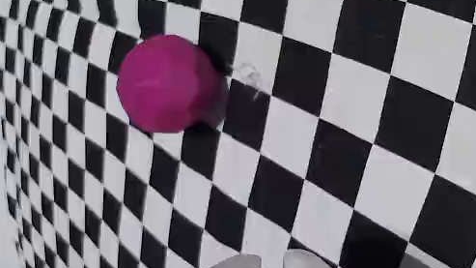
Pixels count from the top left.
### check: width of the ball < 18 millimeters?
no

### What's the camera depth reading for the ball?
roughly 165 millimeters

